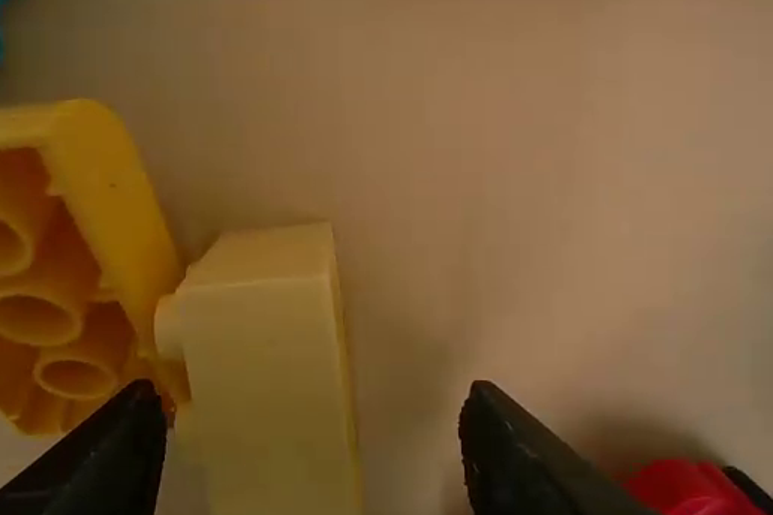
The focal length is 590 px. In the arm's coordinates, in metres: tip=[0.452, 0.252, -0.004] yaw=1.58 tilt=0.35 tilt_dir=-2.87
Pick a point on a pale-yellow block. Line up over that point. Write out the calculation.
Pale-yellow block: at (271, 406)
Spot straight below the gripper: (309, 413)
Error right in the picture: about -0.004 m
Error up in the picture: about 0.008 m
Picture right, in the arm's axes = (cos(yaw), sin(yaw)) = (cos(1.58), sin(1.58)) = (-0.009, 1.000)
Picture up, in the arm's axes = (-sin(yaw), cos(yaw)) = (-1.000, -0.009)
Move = error right * picture right + error up * picture up = -0.004 * (-0.009, 1.000) + 0.008 * (-1.000, -0.009) = (-0.008, -0.004) m
New position = tip + move = (0.452, 0.252) + (-0.008, -0.004) = (0.444, 0.248) m
Distance to move = sqrt((-0.008)^2 + (-0.004)^2) = 0.009 m
Lined up before the move (within 0.02 m)? 0.009 < 0.02, so yes
